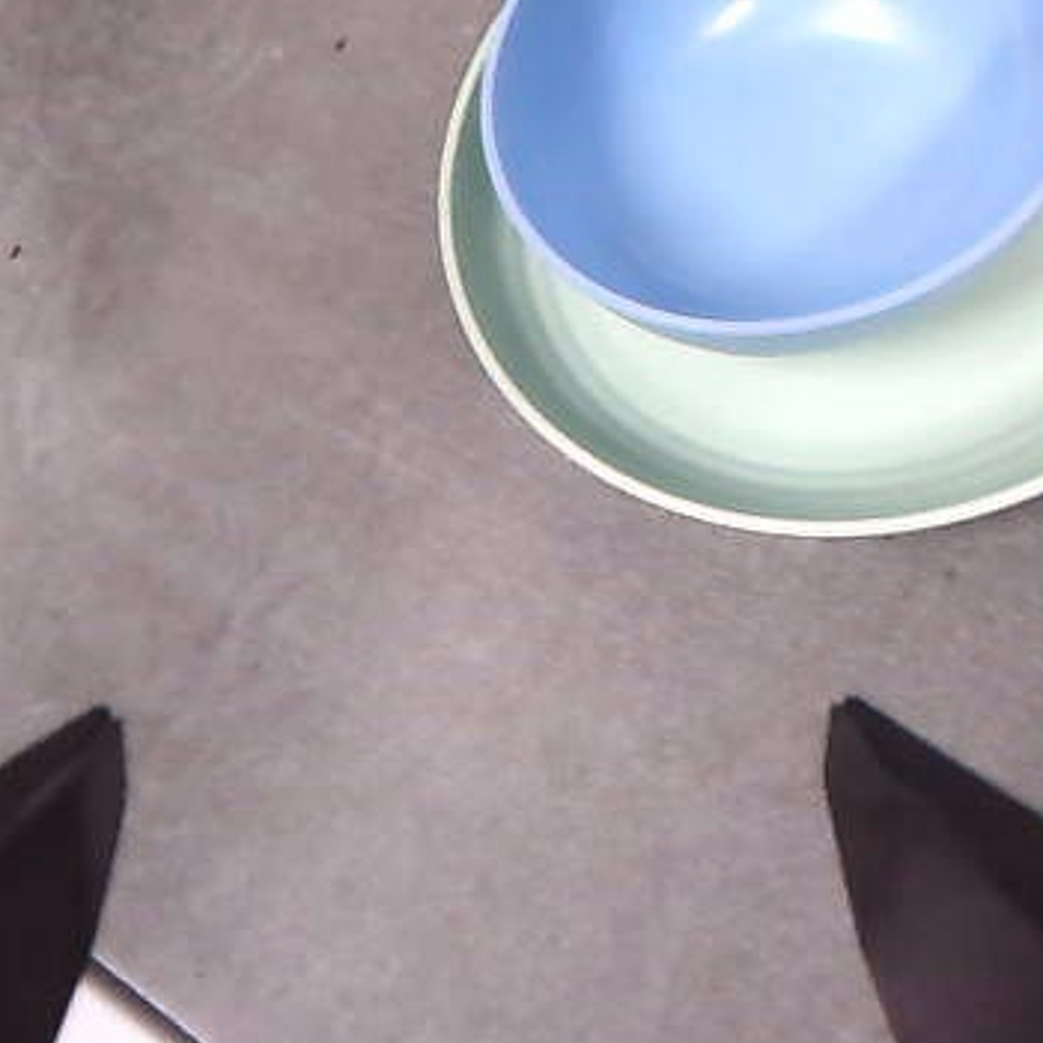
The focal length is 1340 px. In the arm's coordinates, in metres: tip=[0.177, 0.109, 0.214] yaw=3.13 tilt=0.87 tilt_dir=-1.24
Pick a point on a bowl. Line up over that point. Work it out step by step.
Bowl: at (806, 55)
Where the gripper would land: (805, 923)
Error right in the image ≈ 0.022 m
Error up in the image ≈ 0.217 m
Image right, in the arm's axes = (cos(yaw), sin(yaw)) = (cos(3.13), sin(3.13)) = (-1.000, 0.012)
Image up, in the arm's axes = (-sin(yaw), cos(yaw)) = (-0.012, -1.000)
Move = error right · image right + error up · image up = 0.022 · (-1.000, 0.012) + 0.217 · (-0.012, -1.000) = (-0.025, -0.217) m
Goal = tip + move = (0.177, 0.109) + (-0.025, -0.217) = (0.152, -0.108) m
Distance to move = √((-0.025)² + (-0.217)²) = 0.218 m
Lined up before the move (within 0.02 m)? 0.218 ≥ 0.02, so no
